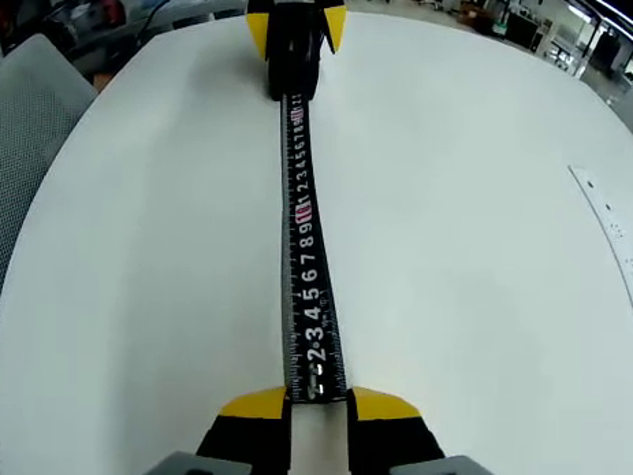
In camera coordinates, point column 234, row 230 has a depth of 17.0 cm.
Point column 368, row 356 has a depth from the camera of 13.4 cm.
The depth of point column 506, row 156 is 22.2 cm.
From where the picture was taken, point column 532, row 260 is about 16.5 cm away.
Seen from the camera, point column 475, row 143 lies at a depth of 22.7 cm.
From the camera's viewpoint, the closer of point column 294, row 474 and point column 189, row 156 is point column 294, row 474.
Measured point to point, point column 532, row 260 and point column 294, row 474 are 20.1 cm apart.
